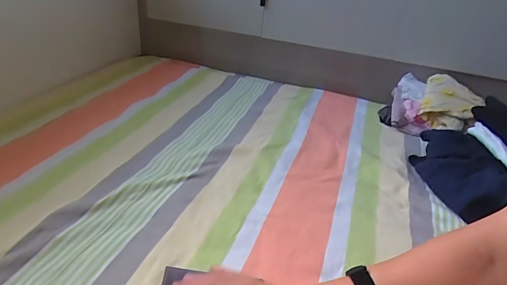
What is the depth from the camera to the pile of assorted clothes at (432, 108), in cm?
97.7
